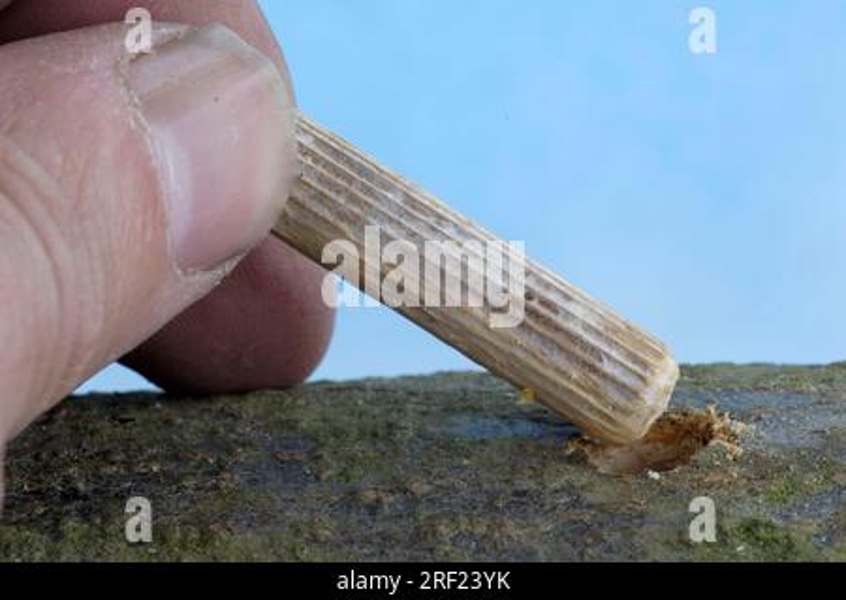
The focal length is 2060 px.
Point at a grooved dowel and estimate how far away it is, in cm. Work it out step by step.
Position in the image: (470, 318)
Endpoints: (301, 175), (658, 412)
Apparent size = sqrt((658 - 301)^2 + (412 - 175)^2) = 429 px
Real size ≈ 2.9 cm
Depth = focal length * real size / apparent size = 2060 * 2.9 / 429 = 13.9 cm
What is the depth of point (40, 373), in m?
0.121
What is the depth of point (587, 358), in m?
0.140
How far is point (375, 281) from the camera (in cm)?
13.8
